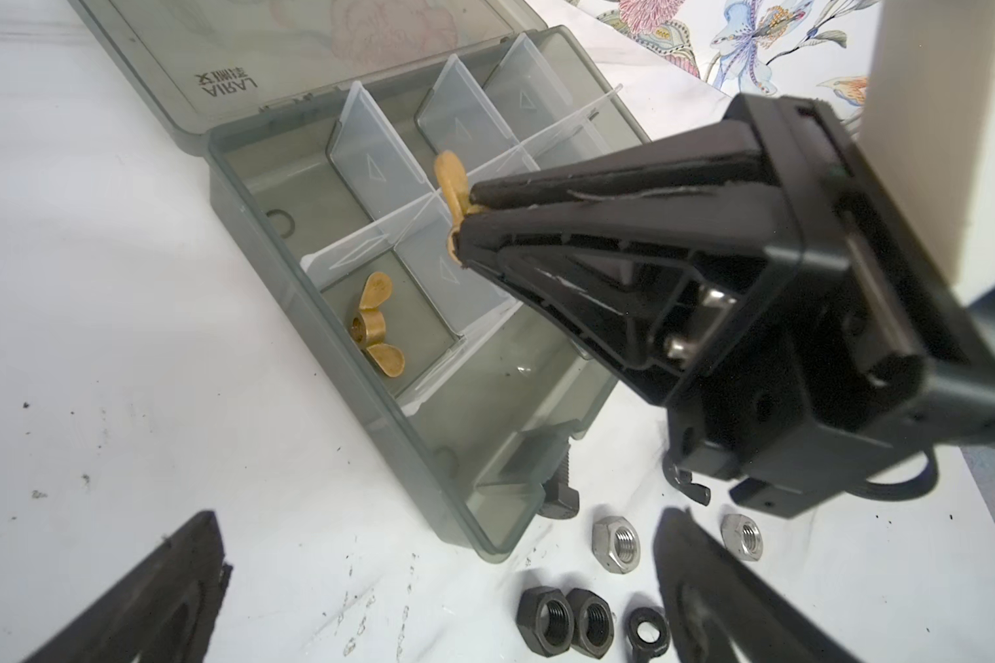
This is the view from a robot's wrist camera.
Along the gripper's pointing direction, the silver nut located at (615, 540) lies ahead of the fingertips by 0.094 m.
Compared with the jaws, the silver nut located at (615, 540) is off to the right.
